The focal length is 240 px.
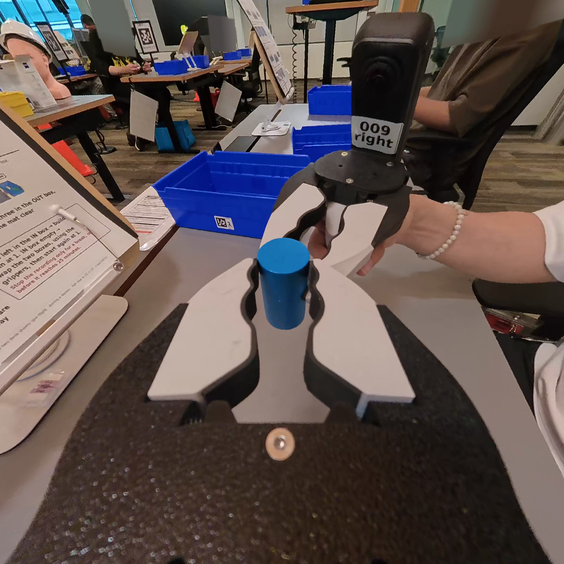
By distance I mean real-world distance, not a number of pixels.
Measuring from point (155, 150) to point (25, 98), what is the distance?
194.8cm

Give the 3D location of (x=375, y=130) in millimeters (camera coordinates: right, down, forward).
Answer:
(74, -120, 187)

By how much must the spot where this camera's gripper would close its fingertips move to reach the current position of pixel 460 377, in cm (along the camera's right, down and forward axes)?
(22.0, 12.8, 14.7)

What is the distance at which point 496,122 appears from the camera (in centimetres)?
82.5

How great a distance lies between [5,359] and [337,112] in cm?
152.8

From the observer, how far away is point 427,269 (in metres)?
0.419

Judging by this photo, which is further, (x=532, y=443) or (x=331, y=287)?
(x=532, y=443)

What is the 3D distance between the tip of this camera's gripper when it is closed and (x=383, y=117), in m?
0.137

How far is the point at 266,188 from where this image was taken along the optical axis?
622mm

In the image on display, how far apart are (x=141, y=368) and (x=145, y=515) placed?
0.119 feet

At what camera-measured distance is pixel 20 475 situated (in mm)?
247

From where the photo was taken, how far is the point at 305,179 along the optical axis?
7.88 inches

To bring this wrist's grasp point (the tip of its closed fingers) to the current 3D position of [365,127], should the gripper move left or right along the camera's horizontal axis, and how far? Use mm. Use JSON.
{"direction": "right", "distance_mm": 67}

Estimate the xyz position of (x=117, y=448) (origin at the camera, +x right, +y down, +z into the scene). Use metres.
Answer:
(-0.036, 0.036, 0.052)

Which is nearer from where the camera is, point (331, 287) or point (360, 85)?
point (331, 287)

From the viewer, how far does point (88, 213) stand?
30.8cm

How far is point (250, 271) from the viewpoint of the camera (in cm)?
11.4

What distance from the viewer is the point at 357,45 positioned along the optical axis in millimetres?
142

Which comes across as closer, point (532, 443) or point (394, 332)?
point (394, 332)

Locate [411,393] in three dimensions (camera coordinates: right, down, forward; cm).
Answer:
(3.4, 2.9, 6.2)

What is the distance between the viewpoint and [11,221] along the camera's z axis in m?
0.248

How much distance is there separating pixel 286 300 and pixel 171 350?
79mm

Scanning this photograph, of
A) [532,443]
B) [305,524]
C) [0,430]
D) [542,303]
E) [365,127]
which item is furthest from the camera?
[542,303]

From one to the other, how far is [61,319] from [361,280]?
0.407m

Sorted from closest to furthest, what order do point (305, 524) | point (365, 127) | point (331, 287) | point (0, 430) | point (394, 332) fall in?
point (305, 524), point (394, 332), point (331, 287), point (365, 127), point (0, 430)

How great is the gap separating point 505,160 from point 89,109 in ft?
12.237

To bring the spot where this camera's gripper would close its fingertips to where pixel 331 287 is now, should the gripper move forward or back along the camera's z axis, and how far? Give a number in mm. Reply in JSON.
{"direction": "back", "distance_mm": 41}
